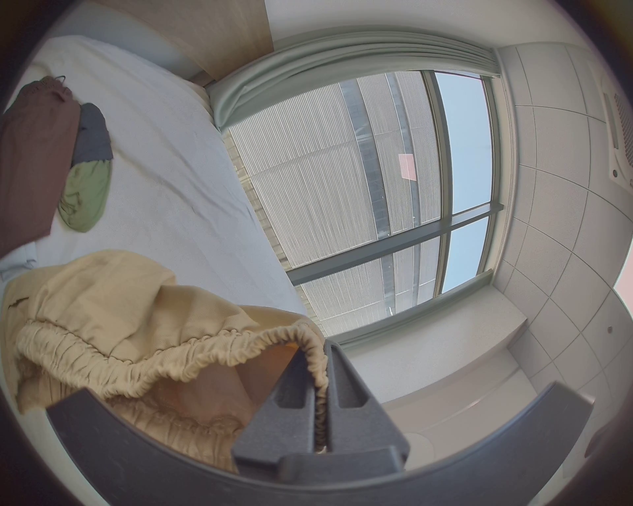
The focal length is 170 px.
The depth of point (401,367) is 1.53 metres.
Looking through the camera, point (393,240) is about 1.49 metres away.
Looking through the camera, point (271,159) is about 1.08 metres away.
